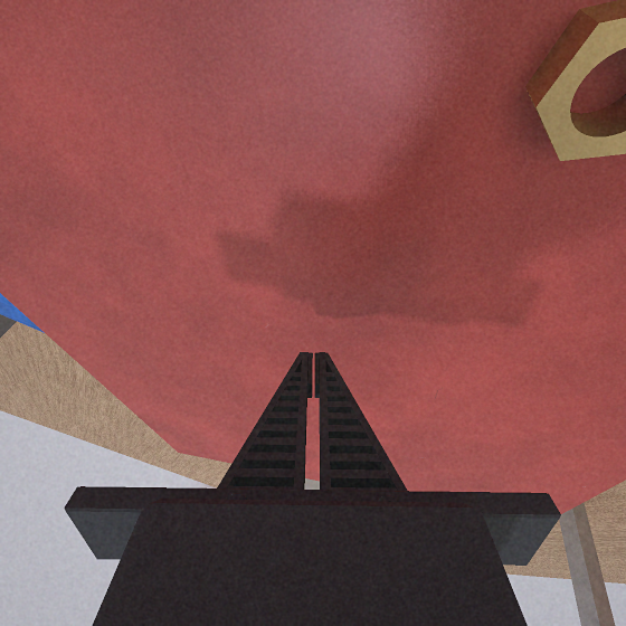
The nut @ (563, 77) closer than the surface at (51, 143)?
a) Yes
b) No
a)
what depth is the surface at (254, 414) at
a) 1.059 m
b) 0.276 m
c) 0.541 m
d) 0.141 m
b)
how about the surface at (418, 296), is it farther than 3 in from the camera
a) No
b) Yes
b)
